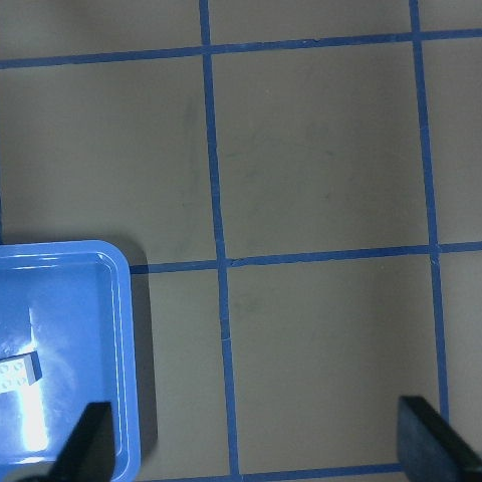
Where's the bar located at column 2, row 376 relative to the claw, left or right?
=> Left.
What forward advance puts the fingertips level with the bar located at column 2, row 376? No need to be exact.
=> 32 cm.
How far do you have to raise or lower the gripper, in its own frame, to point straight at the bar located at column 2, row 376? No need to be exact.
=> Down 12 cm.
